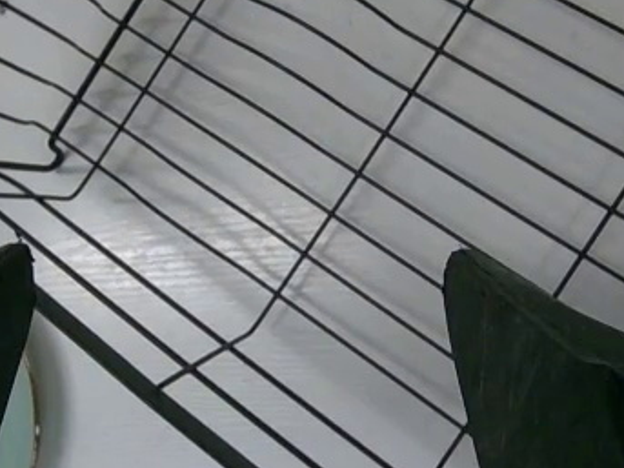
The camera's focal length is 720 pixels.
### Quick one: point (513, 325) nearer the lens than point (246, 250)? Return JSON.
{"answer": true}

### how far is point (513, 325) from point (417, 11) in real life
(in cm) Round it. Return JSON.
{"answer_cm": 32}

### Which is farther away in this picture, point (508, 305) or point (79, 104)? Return JSON.
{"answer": "point (79, 104)"}

### Tell me how far into the scene point (623, 95) sits, measured from the camera. (in cm) Round it. Return JSON.
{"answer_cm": 37}

### Estimate how far point (623, 95) lies from point (508, 305) in the physical scene. (in cm) Round it. Return JSON.
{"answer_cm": 30}

### Give me the depth of point (417, 11). (in cm) Round it. Return JSON.
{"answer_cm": 40}

